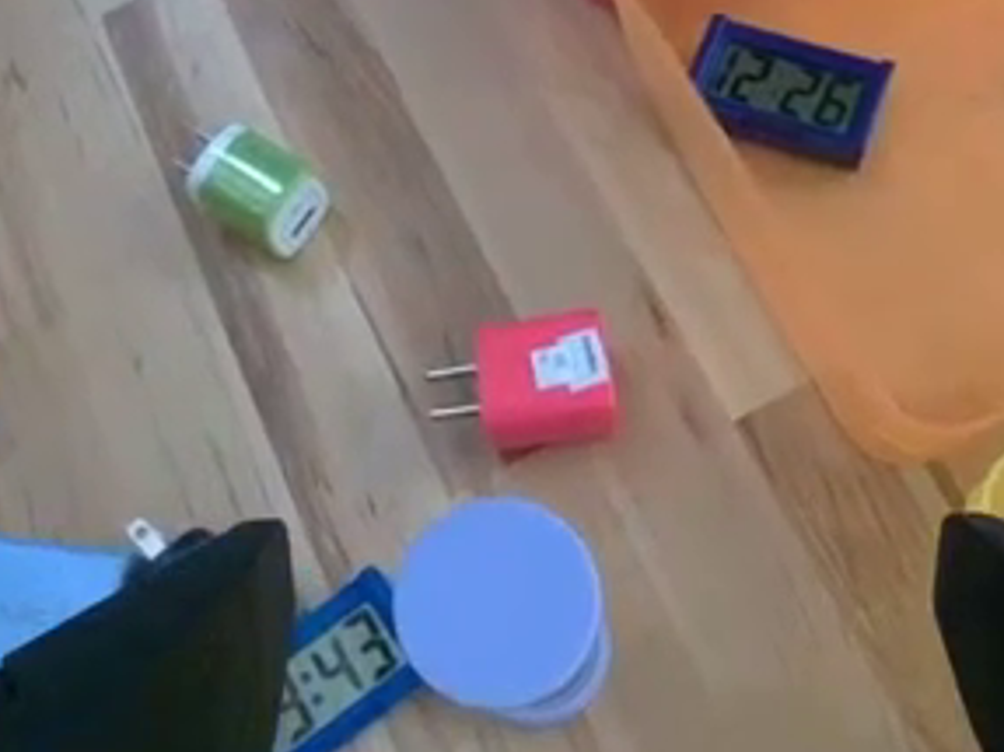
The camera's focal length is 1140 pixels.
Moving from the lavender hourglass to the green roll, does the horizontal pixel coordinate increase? No.
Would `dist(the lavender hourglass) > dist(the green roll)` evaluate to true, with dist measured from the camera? No.
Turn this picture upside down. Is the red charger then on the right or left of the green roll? Left.
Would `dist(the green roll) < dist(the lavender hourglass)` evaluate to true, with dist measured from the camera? No.
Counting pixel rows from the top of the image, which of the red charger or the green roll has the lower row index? The green roll.
